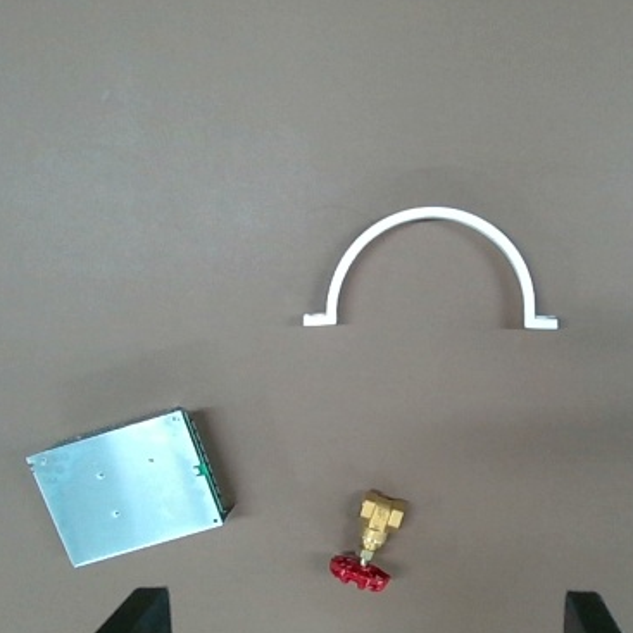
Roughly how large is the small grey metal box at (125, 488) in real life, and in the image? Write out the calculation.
True size ≈ 13.2 cm
Edges: (51, 510), (208, 464)
Size in the image = √((208 - 51)² + (510 - 464)²) = 164 px
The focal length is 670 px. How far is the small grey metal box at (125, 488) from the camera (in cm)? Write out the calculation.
Depth = focal length × true size / size in the image = 670 × 13.2 / 164 = 53.9 cm
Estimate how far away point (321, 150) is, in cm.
51.8
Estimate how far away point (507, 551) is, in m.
0.579
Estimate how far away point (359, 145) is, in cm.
51.8
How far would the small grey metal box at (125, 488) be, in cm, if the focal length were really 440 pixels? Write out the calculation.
Depth = focal length × true size / size in the image = 440 × 13.2 / 164 = 35.4 cm
